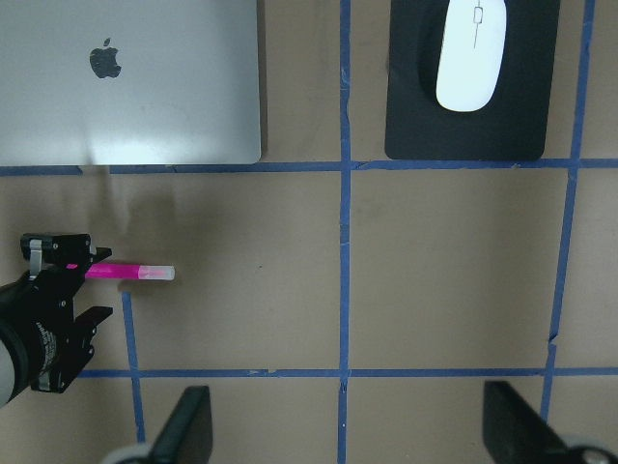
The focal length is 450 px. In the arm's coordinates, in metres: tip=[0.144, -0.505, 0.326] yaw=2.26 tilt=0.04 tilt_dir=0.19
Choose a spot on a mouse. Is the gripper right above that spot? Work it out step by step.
Mouse: at (475, 24)
Spot straight below the gripper: (328, 240)
Gap right in the image ≈ 0.141 m
Gap up in the image ≈ 0.209 m
Image right, in the arm's axes = (cos(yaw), sin(yaw)) = (cos(2.26), sin(2.26)) = (-0.636, 0.772)
Image up, in the arm's axes = (-sin(yaw), cos(yaw)) = (-0.772, -0.636)
Move = gap right × image right + gap up × image up = 0.141 × (-0.636, 0.772) + 0.209 × (-0.772, -0.636) = (-0.251, -0.024) m
Target = tip + move = (0.144, -0.505) + (-0.251, -0.024) = (-0.107, -0.529) m
Distance to move = √((-0.251)² + (-0.024)²) = 0.252 m
Lined up (within 0.02 m)? 0.252 ≥ 0.02, so no
